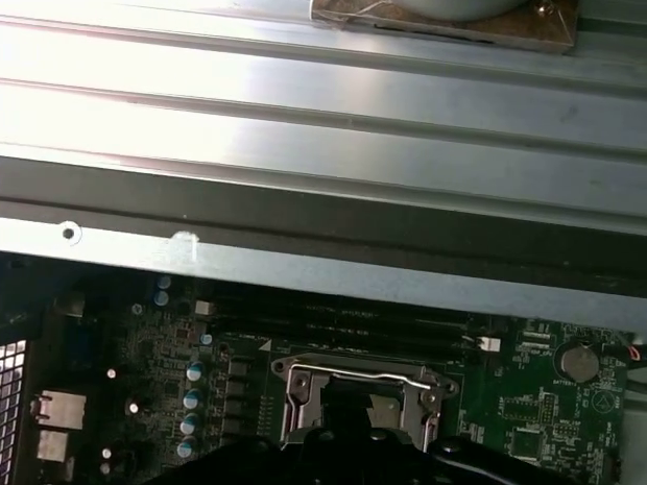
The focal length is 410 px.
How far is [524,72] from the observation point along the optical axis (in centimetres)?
25.5

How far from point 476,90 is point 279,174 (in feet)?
0.433

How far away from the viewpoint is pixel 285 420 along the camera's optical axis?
22.2 cm

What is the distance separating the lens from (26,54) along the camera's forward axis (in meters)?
0.257

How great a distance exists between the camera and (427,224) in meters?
0.079

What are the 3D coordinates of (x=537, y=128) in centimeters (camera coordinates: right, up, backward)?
(13.1, 6.9, -25.2)

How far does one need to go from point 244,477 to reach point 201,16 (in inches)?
10.41

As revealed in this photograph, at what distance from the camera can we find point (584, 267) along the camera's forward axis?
0.080 m

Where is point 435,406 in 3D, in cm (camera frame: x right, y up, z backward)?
(6.1, -8.9, -22.2)

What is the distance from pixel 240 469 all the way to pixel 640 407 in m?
0.257

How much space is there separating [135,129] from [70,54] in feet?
0.214

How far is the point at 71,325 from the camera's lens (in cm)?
22.0

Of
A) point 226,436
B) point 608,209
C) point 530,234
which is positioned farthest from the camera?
point 608,209

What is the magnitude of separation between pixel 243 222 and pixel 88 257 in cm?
3.2

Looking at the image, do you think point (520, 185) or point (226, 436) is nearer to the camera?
point (226, 436)

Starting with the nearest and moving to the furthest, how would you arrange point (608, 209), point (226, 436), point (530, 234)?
point (530, 234), point (226, 436), point (608, 209)

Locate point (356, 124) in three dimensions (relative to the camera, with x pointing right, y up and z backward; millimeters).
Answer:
(20, 72, -254)

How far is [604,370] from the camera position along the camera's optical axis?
228mm

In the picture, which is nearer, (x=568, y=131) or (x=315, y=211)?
(x=315, y=211)

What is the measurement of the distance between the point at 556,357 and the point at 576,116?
0.146m

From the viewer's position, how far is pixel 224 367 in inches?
8.98

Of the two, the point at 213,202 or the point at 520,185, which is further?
the point at 520,185

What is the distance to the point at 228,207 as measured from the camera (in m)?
0.080
